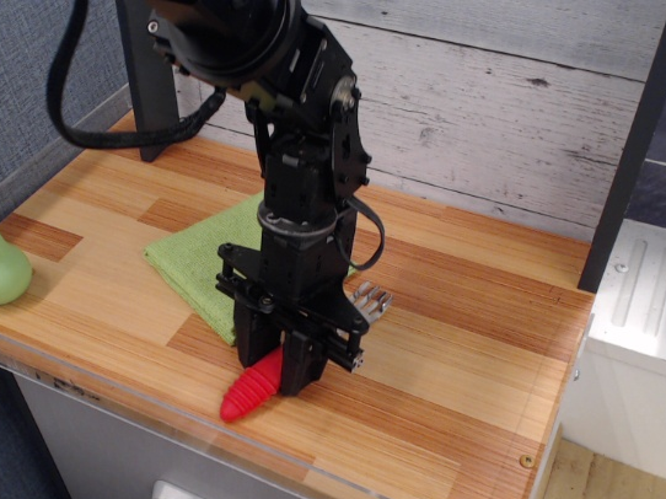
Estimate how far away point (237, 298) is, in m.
0.414
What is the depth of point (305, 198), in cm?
35.3
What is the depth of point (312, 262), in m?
0.380
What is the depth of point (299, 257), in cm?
37.1
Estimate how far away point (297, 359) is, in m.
0.399
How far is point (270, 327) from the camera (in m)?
0.435
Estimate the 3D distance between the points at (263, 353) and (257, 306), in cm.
4.0
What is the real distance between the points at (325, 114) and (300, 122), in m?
0.012
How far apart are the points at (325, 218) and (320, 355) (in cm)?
7.8
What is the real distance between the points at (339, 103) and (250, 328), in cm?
14.8
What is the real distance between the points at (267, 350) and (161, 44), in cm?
20.8
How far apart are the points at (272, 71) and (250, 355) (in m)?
0.207
